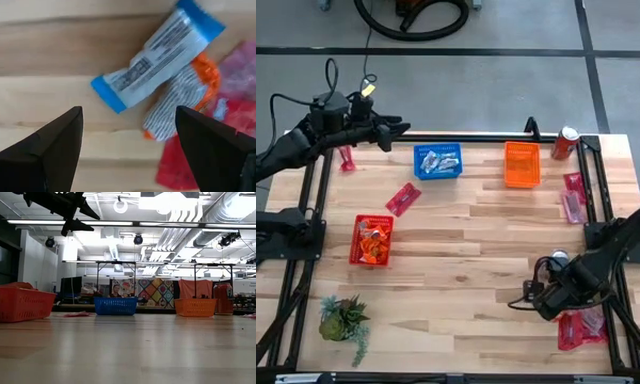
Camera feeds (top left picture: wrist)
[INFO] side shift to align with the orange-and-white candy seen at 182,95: right: 35 mm
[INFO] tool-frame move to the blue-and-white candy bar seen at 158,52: right: 17 mm / up: 27 mm / forward: 28 mm
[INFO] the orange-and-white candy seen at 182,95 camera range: 136 mm
